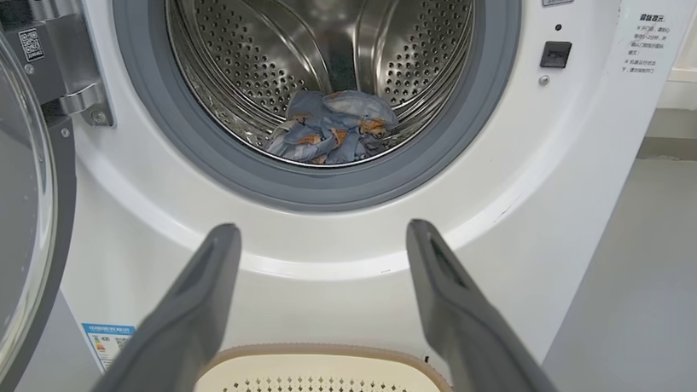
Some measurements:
(1) Tell me the depth offset from the drum at <269, 33> to point <622, 315>. Answer in cm.
Solution: Close to 9.2 cm.
(2) Can you tell if point <612, 48> is closer to the camera than point <275, 137>?
Solution: yes
(3) Say whether point <388, 337> sits closer to the lens than point <91, 10> does.
Solution: no
